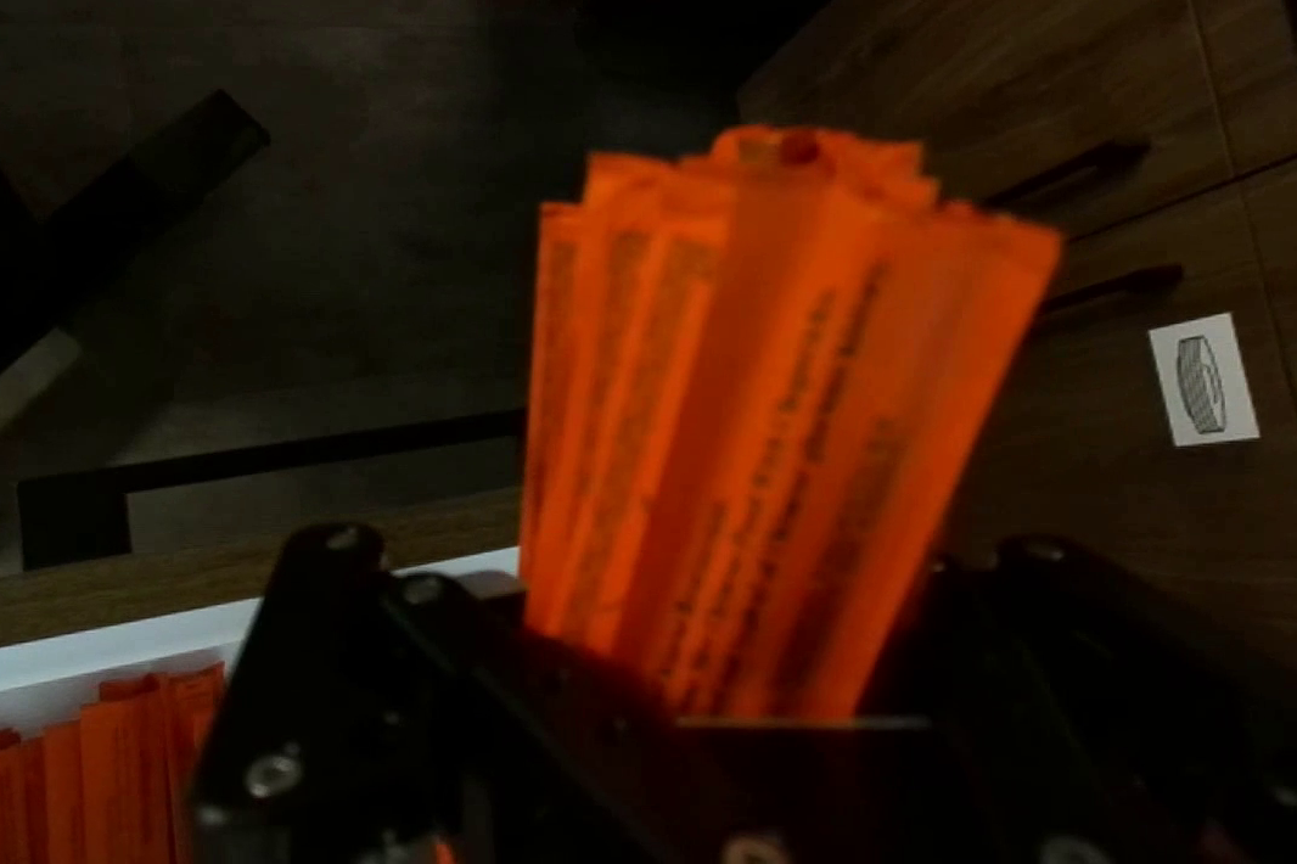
Prompt: How long is the label please, in cm? No need to be exact.
Response: 10 cm

Prompt: So how far away from us is the label in this picture, in cm? No need to be exact.
Response: 71 cm

